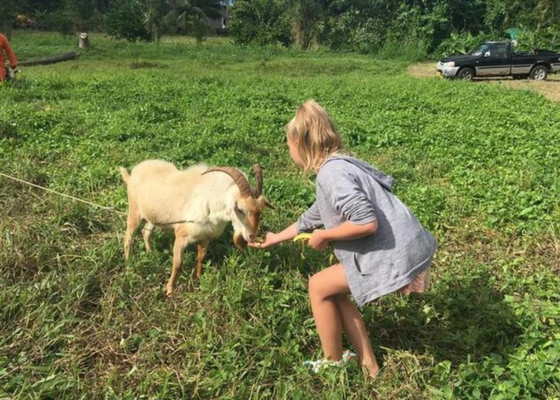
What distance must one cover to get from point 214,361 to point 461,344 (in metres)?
1.83

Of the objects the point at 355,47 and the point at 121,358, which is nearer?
the point at 121,358

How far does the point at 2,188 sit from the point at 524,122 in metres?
9.09

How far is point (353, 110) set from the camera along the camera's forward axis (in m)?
11.1

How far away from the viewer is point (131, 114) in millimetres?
9008

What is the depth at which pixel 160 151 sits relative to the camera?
7102mm

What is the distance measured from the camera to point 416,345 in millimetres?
3666

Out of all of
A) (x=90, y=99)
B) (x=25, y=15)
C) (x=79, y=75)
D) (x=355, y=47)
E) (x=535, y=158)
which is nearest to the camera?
(x=535, y=158)

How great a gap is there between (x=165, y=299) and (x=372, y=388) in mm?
1791

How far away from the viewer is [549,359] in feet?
10.4

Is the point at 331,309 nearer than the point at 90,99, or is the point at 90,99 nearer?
the point at 331,309

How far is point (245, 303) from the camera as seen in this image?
3.81m

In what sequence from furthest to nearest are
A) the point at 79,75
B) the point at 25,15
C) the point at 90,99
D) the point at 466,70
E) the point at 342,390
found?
1. the point at 25,15
2. the point at 466,70
3. the point at 79,75
4. the point at 90,99
5. the point at 342,390

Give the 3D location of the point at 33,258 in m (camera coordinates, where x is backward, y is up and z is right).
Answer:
(-4.03, -0.49, -2.06)

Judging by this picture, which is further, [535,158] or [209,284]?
[535,158]

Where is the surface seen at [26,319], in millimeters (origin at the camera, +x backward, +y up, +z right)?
(-3373, -839, -1776)

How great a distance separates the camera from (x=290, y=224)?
5.16 m

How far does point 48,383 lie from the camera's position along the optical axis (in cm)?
292

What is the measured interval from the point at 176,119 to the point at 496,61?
638 inches

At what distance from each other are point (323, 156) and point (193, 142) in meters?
4.84

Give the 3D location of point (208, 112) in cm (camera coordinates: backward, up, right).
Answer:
(-1008, 183, -148)

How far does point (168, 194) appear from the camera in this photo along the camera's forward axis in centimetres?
436

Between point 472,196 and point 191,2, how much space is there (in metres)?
45.1
